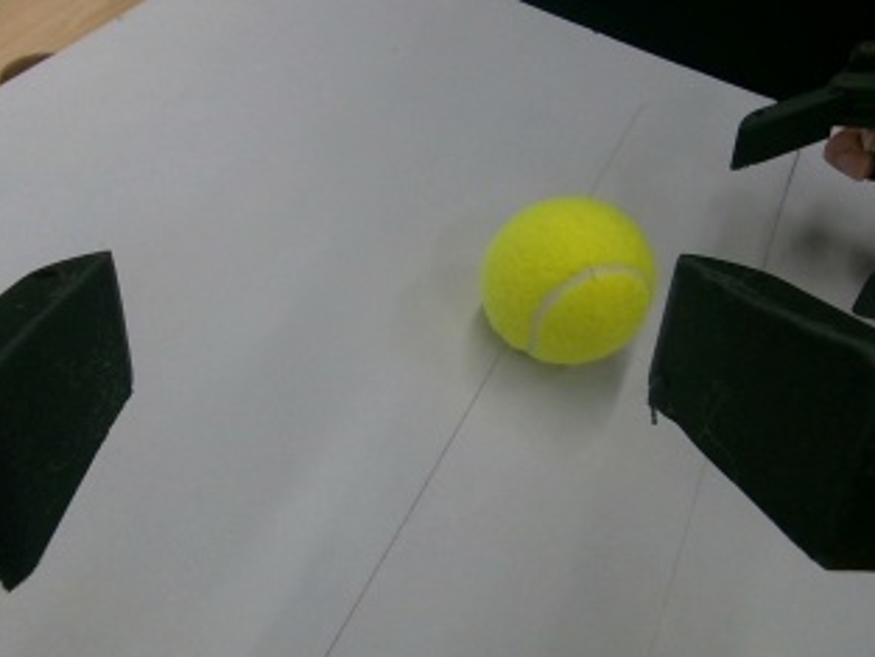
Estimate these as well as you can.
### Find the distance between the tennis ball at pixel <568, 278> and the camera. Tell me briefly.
The tennis ball at pixel <568, 278> is at a depth of 21.6 cm.

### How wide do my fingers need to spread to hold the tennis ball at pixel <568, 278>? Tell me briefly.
The span of the tennis ball at pixel <568, 278> from edge to edge is 6.3 cm.

